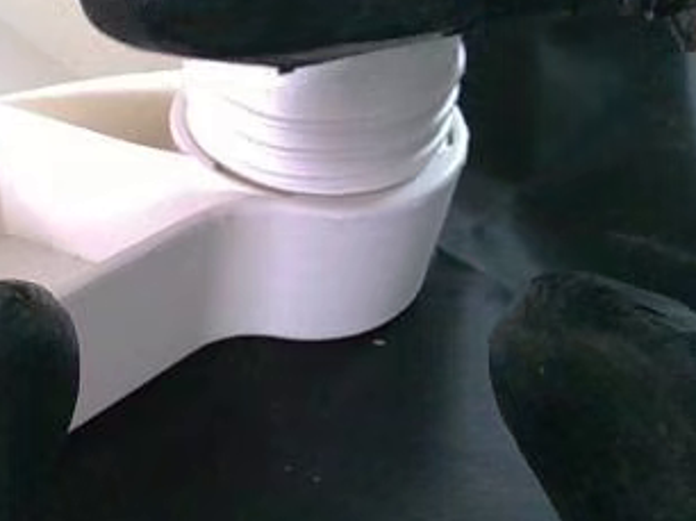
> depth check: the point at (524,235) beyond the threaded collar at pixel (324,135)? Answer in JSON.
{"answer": true}
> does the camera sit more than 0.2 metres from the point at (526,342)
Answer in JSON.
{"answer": false}
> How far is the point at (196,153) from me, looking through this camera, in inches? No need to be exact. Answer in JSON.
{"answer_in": 5}
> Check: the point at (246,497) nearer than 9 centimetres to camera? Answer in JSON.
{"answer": false}
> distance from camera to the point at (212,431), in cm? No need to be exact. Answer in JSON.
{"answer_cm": 16}
